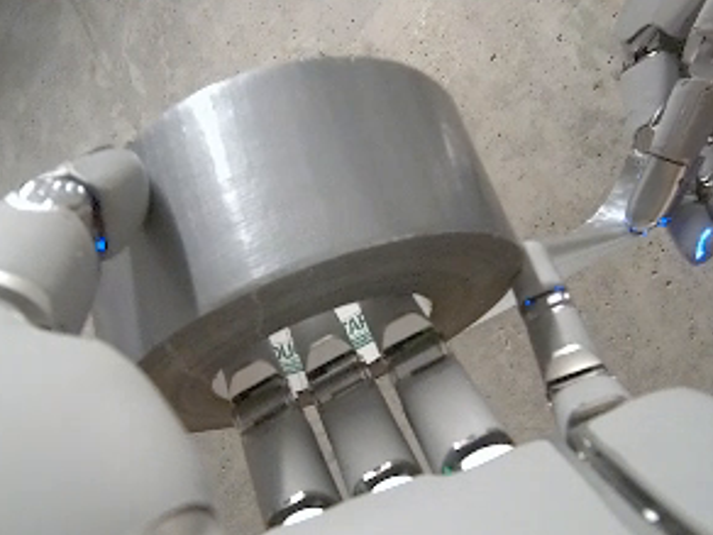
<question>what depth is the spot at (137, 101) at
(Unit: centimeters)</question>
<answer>Relative to the camera, the spot at (137, 101) sits at a depth of 103.7 cm.</answer>
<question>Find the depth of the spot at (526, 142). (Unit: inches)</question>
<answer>Seen from the camera, the spot at (526, 142) lies at a depth of 29.2 in.</answer>
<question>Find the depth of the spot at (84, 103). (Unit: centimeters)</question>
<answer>From where the picture was taken, the spot at (84, 103) is about 110.2 cm away.</answer>
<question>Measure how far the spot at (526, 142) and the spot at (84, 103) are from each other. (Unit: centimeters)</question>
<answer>The estimated distance from the spot at (84, 103) to the spot at (526, 142) is 86.0 cm.</answer>
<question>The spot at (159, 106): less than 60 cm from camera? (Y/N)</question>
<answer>N</answer>
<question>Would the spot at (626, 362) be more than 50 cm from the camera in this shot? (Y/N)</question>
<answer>Y</answer>
